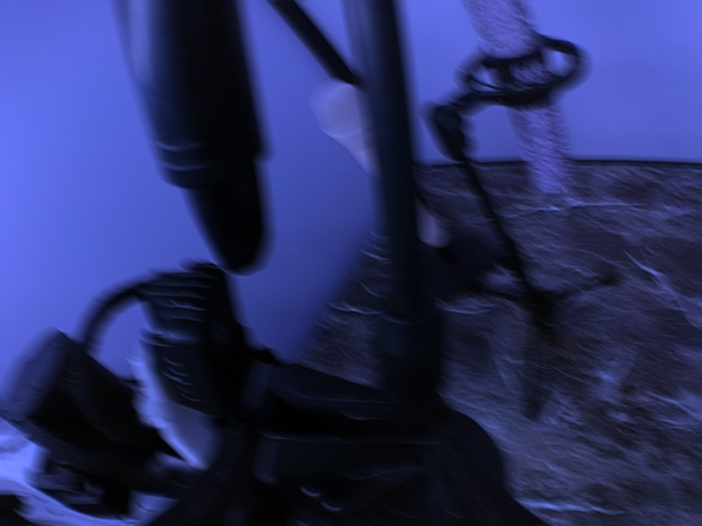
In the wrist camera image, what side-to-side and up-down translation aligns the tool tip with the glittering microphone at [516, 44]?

11.9 centimeters right, 13.3 centimeters up.

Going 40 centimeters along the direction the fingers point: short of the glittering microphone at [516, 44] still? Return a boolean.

False

